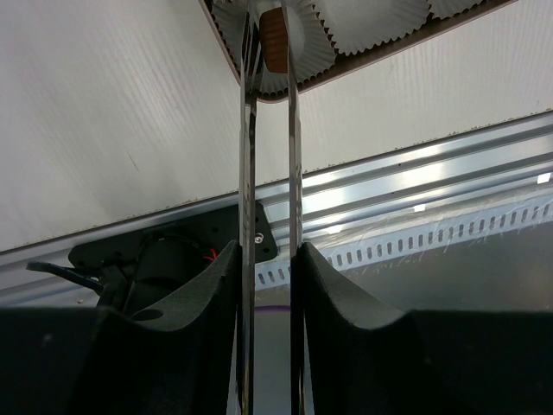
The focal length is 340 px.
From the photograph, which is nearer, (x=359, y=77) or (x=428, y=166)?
(x=359, y=77)

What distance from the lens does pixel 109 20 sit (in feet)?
0.75

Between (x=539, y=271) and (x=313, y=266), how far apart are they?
0.43 meters

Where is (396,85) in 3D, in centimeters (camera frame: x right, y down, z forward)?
(9.4, -9.9, 26.8)

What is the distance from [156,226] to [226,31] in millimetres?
192

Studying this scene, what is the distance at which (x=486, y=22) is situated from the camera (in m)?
0.25

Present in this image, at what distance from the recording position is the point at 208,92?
0.26 m

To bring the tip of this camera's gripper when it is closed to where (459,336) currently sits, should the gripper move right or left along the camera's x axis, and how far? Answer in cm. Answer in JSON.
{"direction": "right", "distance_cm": 2.1}

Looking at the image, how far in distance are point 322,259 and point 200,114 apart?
0.633 ft

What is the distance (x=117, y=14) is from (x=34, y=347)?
0.26m

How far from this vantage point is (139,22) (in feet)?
0.75

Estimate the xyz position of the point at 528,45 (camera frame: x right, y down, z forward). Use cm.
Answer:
(19.3, -12.6, 25.8)

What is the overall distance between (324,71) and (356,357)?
0.690 feet

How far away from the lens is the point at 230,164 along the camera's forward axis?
0.30 m

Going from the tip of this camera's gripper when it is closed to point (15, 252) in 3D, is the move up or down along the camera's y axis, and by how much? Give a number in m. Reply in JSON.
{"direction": "down", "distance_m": 0.025}

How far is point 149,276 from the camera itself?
0.28 meters

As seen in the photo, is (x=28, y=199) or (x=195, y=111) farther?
(x=28, y=199)

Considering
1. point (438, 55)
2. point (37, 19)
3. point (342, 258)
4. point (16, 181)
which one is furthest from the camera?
point (342, 258)

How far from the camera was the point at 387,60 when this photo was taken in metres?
0.26

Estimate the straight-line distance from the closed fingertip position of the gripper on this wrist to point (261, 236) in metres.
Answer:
0.19

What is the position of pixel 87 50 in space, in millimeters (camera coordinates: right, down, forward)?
(-134, -112, 237)

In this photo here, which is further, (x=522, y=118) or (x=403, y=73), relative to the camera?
(x=522, y=118)

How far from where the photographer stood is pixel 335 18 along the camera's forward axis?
0.22 m

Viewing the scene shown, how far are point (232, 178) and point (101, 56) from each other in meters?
0.14

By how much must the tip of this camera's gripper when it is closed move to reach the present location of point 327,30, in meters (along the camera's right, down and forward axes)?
(0.036, -0.133, 0.068)

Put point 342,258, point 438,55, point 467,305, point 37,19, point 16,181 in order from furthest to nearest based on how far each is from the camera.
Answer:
point 467,305, point 342,258, point 16,181, point 438,55, point 37,19

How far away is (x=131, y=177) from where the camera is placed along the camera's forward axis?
0.977 feet
